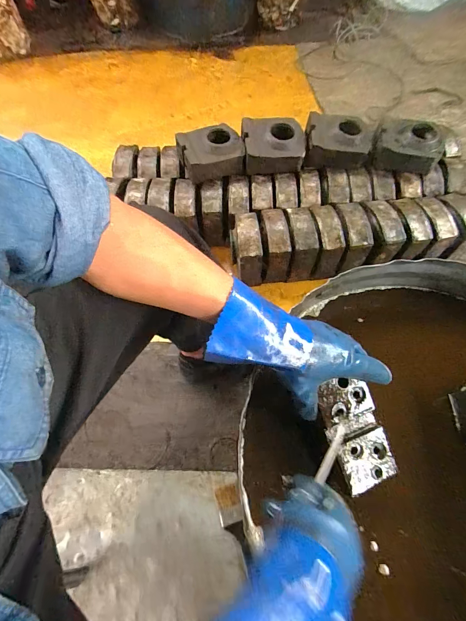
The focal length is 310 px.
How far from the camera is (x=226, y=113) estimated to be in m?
1.508

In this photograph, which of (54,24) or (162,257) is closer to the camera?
(162,257)

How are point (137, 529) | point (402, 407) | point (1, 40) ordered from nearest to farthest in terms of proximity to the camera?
point (402, 407) → point (137, 529) → point (1, 40)

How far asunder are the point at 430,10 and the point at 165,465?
2.744 metres

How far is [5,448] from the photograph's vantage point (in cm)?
21.6

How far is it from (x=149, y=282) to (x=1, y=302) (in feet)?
0.416

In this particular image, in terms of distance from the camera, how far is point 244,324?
1.112 feet

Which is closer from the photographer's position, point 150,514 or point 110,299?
point 110,299

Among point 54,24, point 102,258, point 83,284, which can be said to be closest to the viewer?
point 102,258

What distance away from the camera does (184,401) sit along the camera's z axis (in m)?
0.827

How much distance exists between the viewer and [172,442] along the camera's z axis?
0.773 metres

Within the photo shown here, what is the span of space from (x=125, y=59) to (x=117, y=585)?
2357 millimetres

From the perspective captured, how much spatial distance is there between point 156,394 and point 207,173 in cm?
68.2

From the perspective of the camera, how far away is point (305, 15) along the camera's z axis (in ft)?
6.134

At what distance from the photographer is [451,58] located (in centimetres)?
159.4

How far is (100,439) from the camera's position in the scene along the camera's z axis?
2.586ft

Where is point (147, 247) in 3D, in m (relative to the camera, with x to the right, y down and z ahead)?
(-0.086, -0.064, 0.312)

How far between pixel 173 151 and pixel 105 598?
119.5 centimetres

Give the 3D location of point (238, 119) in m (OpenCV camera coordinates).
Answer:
(0.027, -0.946, 1.523)

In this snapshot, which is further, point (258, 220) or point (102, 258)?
point (258, 220)

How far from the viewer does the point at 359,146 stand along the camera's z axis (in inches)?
36.71

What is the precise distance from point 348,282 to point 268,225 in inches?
15.72

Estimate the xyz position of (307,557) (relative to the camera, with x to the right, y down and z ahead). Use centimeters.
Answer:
(6.1, 20.4, 25.4)
